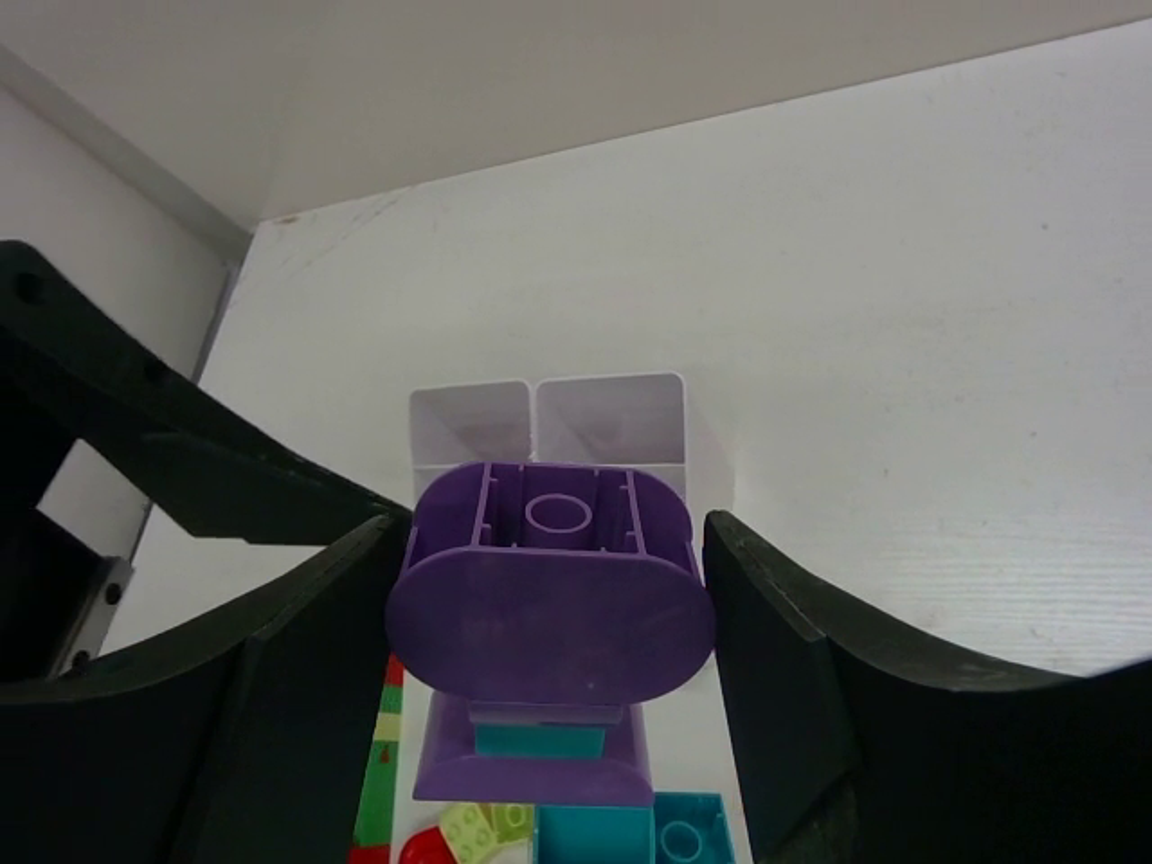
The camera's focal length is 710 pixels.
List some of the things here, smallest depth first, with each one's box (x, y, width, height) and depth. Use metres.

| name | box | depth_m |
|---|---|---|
| teal toy block | [475, 724, 130, 36] | 0.173 |
| green toy block | [491, 803, 42, 43] | 0.449 |
| white divided box | [410, 373, 324, 153] | 0.458 |

